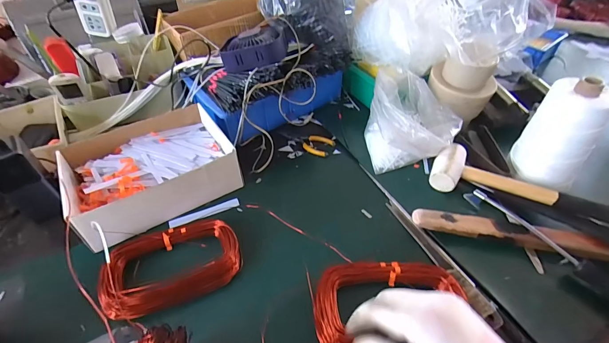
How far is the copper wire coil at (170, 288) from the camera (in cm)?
44.3
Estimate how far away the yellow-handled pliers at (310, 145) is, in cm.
63.8
